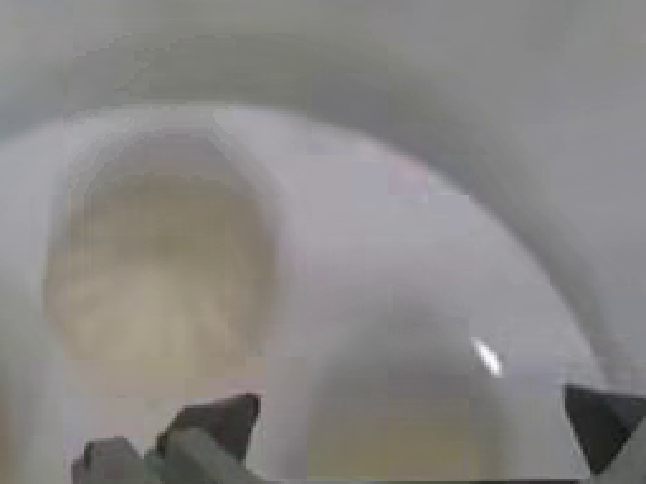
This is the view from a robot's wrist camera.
Q: Who is nearer to the camera, the spot at column 538, row 302 or the spot at column 449, row 29?
A: spot at column 538, row 302
Q: How much distance separates the camera from the spot at column 482, row 198 in cm? Number only.
A: 35.7
Q: Tell me how far into the scene the spot at column 127, row 254 sits, measured from the camera. Use cm. Number only.
A: 32.3
Q: what depth is the spot at column 343, row 307 at
Use cm. Number only.
A: 33.0
Q: distance from camera to the spot at column 566, row 24 in cm? Number only.
A: 38.5
Q: What distance is the spot at column 599, row 274 from the camera at in cm? Number only.
A: 35.1
